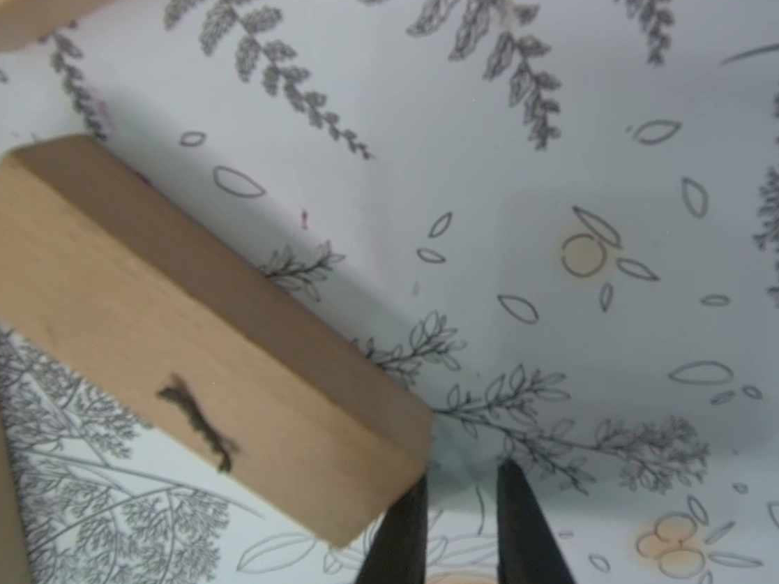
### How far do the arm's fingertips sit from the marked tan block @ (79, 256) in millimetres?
About 77 millimetres

